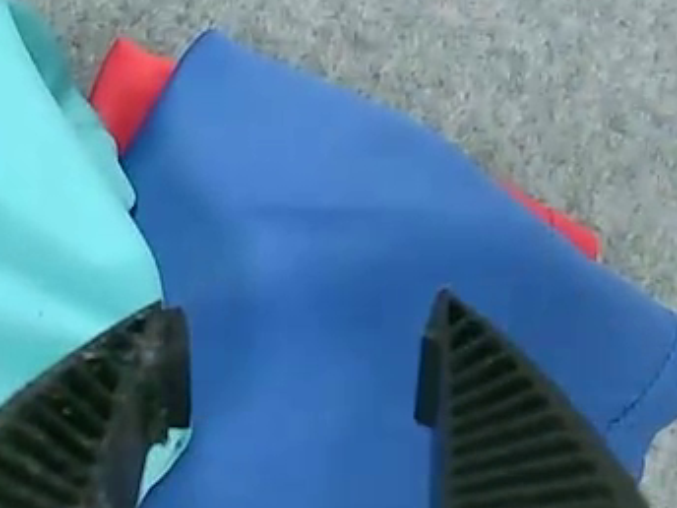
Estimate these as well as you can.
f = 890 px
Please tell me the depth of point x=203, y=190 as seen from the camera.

9.0 in

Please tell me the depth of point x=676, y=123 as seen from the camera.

13.8 in

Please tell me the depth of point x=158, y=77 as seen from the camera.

9.8 in

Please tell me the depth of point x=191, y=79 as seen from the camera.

9.2 in

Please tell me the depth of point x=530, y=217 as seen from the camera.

9.7 in

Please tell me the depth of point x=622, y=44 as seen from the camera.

13.3 in

